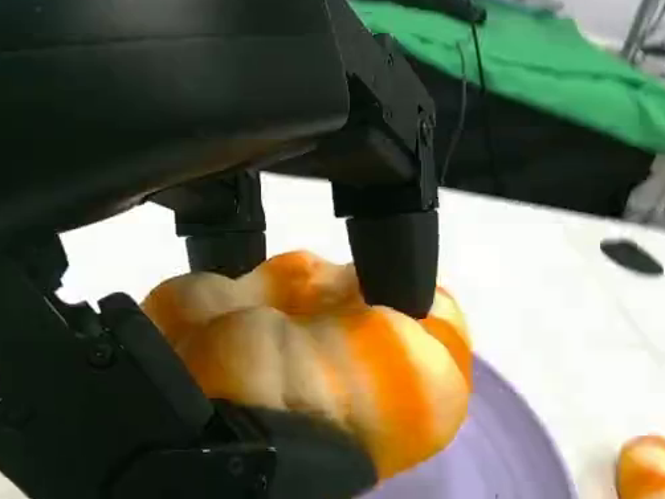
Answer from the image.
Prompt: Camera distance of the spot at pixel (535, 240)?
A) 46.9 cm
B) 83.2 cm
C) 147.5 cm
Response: A)

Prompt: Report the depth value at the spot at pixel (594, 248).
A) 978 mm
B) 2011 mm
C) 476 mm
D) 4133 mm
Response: C)

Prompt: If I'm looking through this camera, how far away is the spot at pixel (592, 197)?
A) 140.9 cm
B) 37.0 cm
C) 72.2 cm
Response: C)

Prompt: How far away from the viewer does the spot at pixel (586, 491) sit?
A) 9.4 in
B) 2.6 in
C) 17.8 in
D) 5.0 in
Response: A)

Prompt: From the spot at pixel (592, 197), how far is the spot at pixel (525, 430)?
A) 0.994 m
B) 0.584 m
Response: B)

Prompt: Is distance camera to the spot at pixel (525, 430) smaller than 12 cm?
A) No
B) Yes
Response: A)

